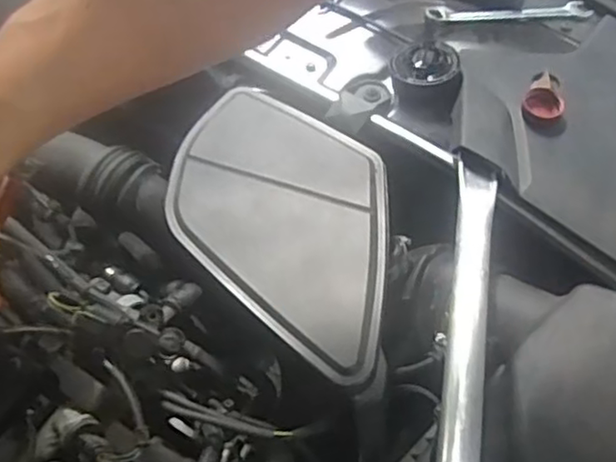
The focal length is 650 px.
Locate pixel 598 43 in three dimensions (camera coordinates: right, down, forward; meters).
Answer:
(0.330, -0.214, 0.713)

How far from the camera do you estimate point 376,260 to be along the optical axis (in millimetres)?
546

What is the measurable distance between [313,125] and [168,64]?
274 mm

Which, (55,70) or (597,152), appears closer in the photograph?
(55,70)

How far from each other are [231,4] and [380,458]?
354 mm

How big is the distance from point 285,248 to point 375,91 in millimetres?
224

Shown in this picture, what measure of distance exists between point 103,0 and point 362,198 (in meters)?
0.287

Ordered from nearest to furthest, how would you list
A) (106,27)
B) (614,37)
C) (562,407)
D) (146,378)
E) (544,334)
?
(106,27), (562,407), (544,334), (146,378), (614,37)

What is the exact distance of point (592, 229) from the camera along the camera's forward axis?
1.811 feet

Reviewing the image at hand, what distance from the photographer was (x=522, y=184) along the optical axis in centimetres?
57.8

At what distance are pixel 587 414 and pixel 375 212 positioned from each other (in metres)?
0.244

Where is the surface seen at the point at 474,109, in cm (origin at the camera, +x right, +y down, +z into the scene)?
(16.6, -12.0, 63.3)

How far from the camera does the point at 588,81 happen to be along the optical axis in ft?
2.173

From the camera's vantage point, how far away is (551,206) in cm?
56.5

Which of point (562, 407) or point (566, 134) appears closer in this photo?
point (562, 407)

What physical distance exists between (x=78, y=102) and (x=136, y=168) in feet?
1.075

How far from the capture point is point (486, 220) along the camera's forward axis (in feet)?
1.834

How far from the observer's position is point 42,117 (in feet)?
1.219

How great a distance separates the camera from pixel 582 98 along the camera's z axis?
64.2cm

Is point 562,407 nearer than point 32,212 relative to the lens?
Yes

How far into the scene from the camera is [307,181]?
60.3cm

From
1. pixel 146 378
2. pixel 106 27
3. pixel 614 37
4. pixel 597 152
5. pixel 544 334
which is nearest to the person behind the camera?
pixel 106 27

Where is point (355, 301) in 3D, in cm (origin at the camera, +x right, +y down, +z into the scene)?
(3.9, 5.7, 52.0)
